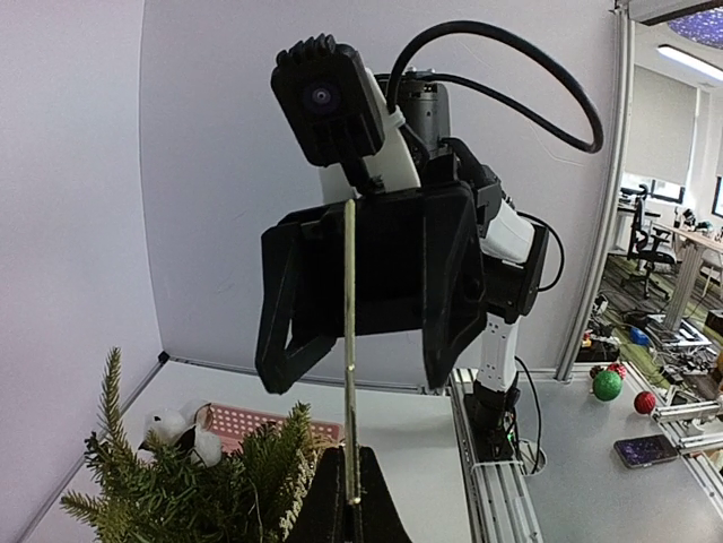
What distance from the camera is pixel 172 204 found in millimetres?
796

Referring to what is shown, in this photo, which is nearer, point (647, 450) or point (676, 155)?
point (647, 450)

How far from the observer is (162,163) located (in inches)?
30.07

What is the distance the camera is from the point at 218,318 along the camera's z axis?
0.89m

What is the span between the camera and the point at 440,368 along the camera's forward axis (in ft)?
0.45

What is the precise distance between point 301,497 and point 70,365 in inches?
23.15

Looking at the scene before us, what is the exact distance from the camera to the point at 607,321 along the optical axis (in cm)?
283.2

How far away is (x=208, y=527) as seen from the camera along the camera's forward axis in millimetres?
200

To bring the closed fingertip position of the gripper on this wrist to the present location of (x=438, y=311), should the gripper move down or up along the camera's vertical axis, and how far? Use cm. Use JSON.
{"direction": "up", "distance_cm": 3.6}

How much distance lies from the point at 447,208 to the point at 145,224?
848mm

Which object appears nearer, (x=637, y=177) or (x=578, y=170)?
(x=578, y=170)

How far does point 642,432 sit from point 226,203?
42.54 inches

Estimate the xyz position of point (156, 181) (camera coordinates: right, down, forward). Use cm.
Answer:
(-43.9, -18.8, 78.0)

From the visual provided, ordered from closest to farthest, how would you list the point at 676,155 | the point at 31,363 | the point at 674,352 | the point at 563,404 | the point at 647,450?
1. the point at 31,363
2. the point at 647,450
3. the point at 563,404
4. the point at 674,352
5. the point at 676,155

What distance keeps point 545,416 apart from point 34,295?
40.55 inches

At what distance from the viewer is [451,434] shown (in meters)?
0.72

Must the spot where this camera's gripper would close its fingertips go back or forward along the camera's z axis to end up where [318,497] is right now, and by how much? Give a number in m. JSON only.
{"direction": "back", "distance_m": 0.025}

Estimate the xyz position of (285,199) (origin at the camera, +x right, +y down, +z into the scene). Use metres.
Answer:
(-0.136, -0.135, 0.779)

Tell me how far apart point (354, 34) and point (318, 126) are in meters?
0.63

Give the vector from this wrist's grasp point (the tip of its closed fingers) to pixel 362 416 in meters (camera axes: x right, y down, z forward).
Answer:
(0.023, 0.267, 0.677)

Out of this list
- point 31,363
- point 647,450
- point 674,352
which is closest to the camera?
point 31,363

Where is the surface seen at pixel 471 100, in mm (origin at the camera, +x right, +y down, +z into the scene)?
(236, -323, 684)

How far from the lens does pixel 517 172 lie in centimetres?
72.6

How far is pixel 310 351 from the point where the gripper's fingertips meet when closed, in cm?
8.3

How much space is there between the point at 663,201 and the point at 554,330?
4.64 m

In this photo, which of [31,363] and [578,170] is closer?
[31,363]

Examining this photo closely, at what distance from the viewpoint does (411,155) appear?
232 millimetres
